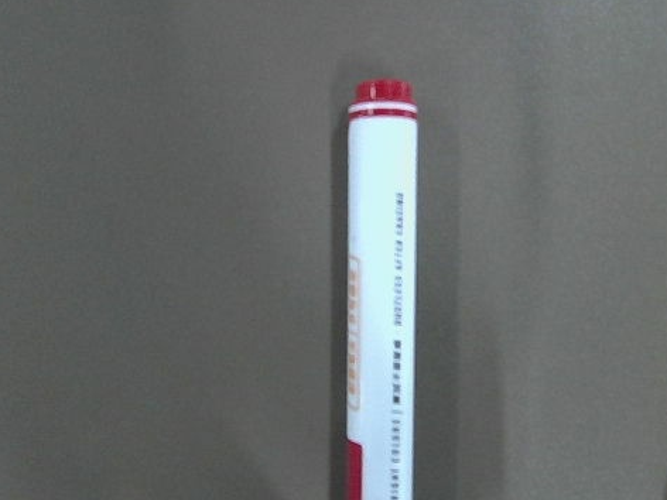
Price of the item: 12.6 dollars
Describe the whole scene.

A white marker or pen with a red end stands out against a plain, dull grey-brown background. It has small dark print along its side and an orange design near its left edge, and its lower part is cut off by the bottom of the picture.

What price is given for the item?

The price given is 12.6 dollars.

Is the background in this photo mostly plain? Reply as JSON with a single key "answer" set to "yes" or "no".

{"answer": "yes"}

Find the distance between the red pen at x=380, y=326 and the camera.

14.2 centimeters.

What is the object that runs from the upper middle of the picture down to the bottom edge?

It is a white marker or pen with red parts.

